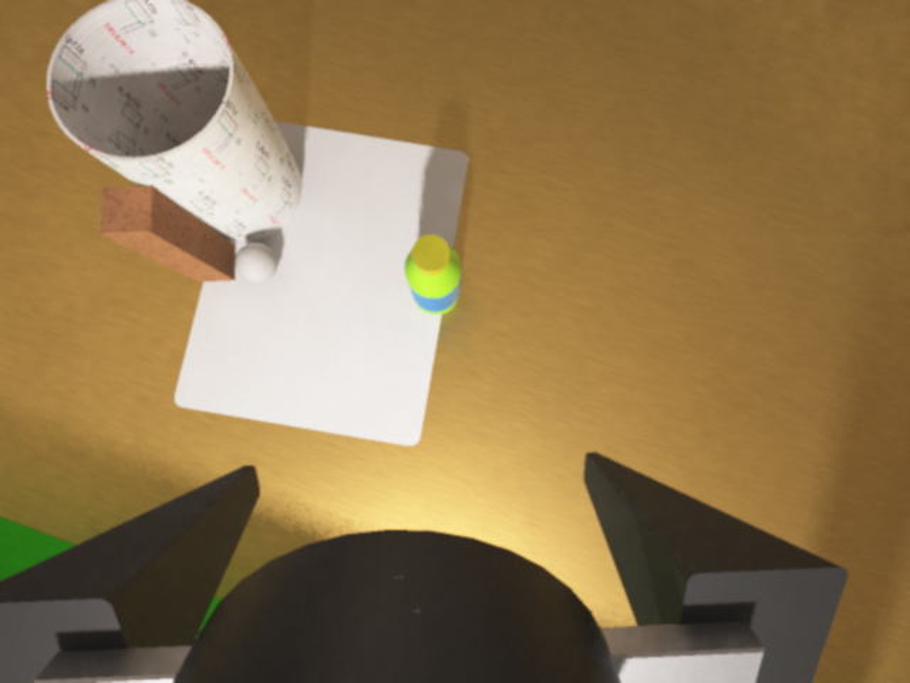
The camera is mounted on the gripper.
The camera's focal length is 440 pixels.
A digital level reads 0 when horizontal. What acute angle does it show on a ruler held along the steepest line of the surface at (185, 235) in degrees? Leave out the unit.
90
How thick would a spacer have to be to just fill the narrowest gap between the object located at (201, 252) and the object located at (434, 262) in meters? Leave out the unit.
0.189
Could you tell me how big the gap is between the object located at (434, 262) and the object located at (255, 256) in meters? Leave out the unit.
0.140
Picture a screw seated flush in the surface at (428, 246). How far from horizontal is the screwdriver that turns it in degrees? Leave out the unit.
90
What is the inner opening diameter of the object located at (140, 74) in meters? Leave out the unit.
0.127
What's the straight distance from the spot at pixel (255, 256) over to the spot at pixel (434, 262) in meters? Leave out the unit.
0.201
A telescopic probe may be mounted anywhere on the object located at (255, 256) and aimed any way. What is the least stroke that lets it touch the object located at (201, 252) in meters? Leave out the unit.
0.011
